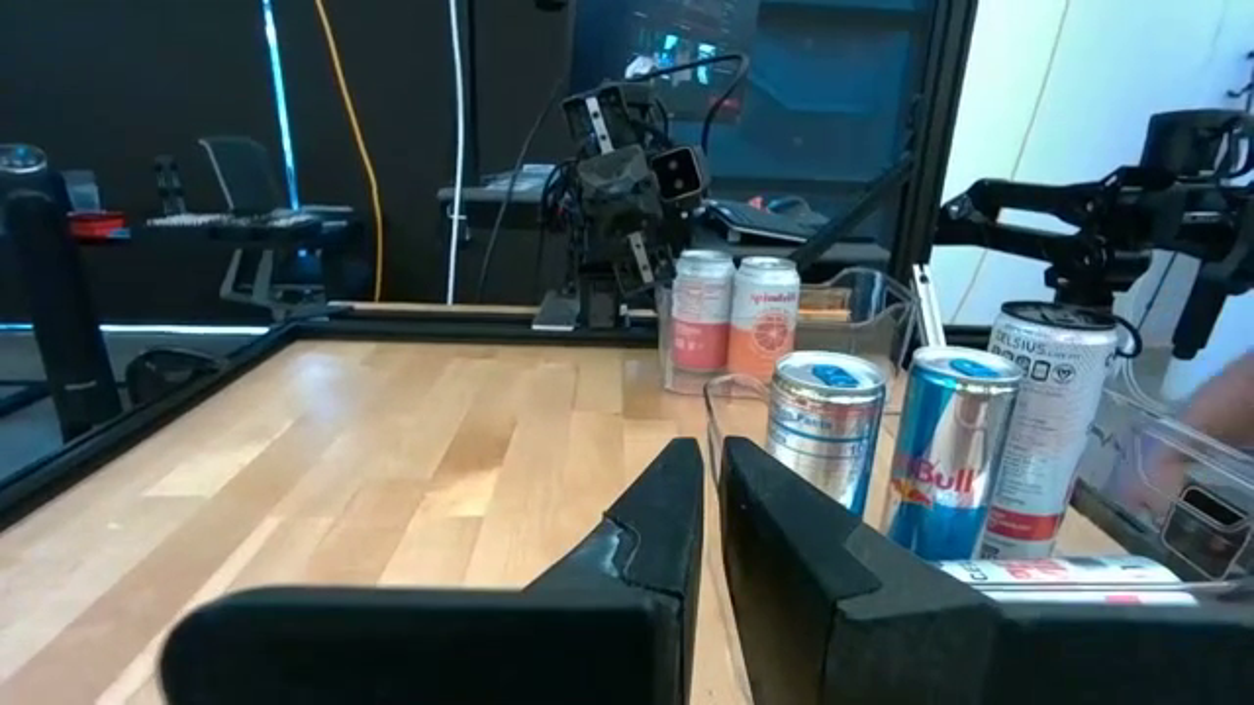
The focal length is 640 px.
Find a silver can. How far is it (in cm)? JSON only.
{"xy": [825, 382], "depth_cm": 30.1}
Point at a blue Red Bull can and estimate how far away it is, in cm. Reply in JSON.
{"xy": [964, 380], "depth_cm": 31.7}
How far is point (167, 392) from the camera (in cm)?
58.3
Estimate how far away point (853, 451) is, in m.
0.301
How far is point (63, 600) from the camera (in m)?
0.348
